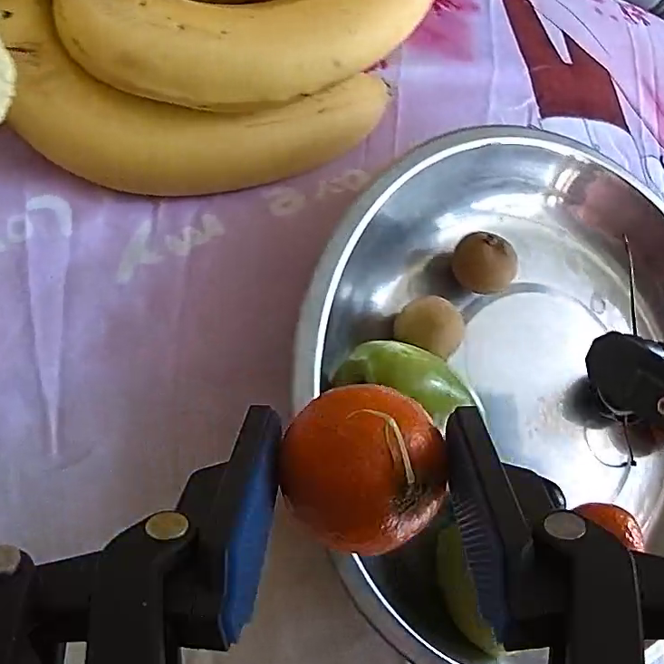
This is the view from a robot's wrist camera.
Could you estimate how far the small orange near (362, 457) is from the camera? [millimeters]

Somewhere near 105 millimeters.

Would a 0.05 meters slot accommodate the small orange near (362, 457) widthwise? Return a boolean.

true

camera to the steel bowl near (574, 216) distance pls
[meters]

About 0.259 meters.

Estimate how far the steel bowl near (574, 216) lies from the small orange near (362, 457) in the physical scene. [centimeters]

About 19.8 centimeters apart.

